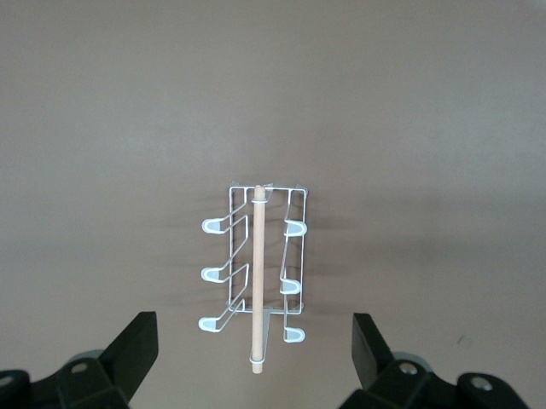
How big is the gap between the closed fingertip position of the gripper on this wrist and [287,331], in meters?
0.304

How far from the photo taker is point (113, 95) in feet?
1.881

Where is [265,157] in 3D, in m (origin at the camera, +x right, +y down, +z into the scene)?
(-0.017, -0.089, 0.576)

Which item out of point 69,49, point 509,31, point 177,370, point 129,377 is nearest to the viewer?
point 129,377

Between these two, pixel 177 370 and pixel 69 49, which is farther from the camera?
pixel 177 370

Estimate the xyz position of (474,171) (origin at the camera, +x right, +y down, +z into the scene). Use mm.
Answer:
(341, -63, 562)

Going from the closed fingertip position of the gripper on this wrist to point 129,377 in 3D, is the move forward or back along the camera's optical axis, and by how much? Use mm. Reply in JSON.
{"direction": "back", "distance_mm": 40}

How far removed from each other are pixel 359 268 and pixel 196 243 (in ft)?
0.979

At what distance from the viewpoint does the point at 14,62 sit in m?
0.573

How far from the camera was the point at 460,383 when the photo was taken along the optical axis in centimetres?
10.0

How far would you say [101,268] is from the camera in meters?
0.617

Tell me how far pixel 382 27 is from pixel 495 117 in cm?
24.0

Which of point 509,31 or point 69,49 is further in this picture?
point 69,49

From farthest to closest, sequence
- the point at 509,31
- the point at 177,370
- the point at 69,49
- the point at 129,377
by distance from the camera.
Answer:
the point at 177,370, the point at 69,49, the point at 509,31, the point at 129,377

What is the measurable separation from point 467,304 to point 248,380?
0.433 m

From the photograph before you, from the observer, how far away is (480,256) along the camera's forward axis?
1.907 feet

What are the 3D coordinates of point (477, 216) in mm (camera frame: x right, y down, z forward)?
(351, 14, 572)

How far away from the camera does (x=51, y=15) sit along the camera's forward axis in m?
0.560

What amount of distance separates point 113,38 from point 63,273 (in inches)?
17.17

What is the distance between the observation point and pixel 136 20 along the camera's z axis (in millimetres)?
555

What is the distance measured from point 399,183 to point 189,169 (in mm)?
368

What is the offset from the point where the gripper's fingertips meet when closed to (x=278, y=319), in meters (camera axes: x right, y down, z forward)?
(0.016, 0.145, 0.451)

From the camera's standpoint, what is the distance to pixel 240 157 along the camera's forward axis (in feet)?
1.895

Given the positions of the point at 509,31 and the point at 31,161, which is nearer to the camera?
the point at 509,31

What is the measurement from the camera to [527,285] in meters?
0.584

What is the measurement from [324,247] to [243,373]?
29.3cm

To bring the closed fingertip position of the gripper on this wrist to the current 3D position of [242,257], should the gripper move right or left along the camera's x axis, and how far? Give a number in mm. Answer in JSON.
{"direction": "left", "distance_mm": 50}
